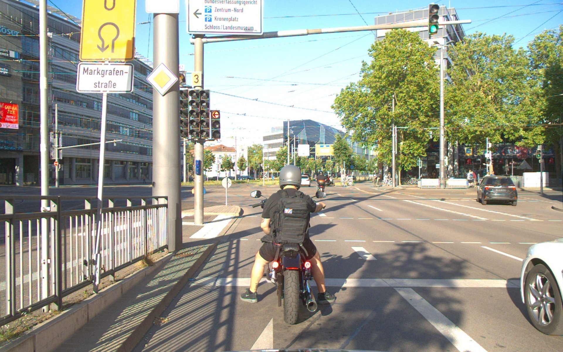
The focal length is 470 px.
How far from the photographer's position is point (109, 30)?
524 centimetres

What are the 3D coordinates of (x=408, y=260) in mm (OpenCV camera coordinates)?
(2217, 1521, 8606)

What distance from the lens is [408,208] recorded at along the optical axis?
21.7 m

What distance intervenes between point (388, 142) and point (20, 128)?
2022 inches

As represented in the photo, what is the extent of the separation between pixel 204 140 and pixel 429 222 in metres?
7.87

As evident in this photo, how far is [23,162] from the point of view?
67.9 m

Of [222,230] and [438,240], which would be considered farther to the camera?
[222,230]

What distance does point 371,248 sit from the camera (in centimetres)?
994

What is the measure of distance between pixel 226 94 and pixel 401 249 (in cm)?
2224

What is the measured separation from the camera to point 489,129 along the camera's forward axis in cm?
5922

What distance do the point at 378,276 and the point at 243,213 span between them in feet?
37.4

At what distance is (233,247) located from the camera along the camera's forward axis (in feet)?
32.3

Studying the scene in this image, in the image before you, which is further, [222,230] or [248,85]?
[248,85]

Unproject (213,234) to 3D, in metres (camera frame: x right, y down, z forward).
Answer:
(-1.78, 1.45, 11.69)

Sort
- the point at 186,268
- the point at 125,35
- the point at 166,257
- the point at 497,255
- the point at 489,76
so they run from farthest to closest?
the point at 489,76 → the point at 497,255 → the point at 166,257 → the point at 186,268 → the point at 125,35

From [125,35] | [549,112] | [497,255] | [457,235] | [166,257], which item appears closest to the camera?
[125,35]

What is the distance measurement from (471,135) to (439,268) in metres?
57.4

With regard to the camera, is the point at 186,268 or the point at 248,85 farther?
the point at 248,85

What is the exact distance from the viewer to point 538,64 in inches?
2749

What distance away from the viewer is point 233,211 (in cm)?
1755

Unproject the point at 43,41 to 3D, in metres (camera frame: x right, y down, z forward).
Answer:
(-2.06, -1.07, 4.03)

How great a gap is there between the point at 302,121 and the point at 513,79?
38670 millimetres

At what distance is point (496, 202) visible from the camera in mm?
26105
